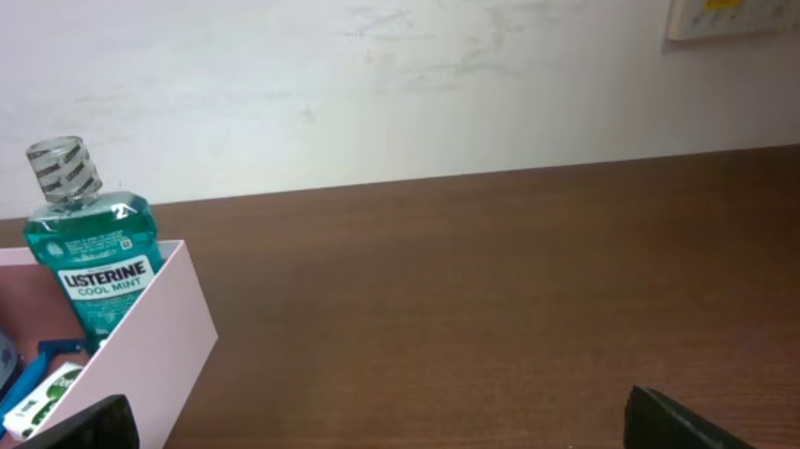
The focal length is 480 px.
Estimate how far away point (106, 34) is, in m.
0.54
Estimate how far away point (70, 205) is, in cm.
29.7
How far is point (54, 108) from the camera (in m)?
0.58
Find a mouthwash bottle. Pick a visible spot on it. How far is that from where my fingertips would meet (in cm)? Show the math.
Where the fingertips would meet: at (361, 421), depth ≈ 9.5 cm
Mouthwash bottle: at (89, 233), depth ≈ 29.9 cm
Forward = object depth − fingertip depth = 29.9 − 9.5 = 20.4 cm
Right of the fingertips ≈ -17.2 cm
Down from the fingertips ≈ -4.4 cm
Distance = √(forward² + right² + down²) = √(20.4² + (-17.2)² + (-4.4)²) = 27.0 cm
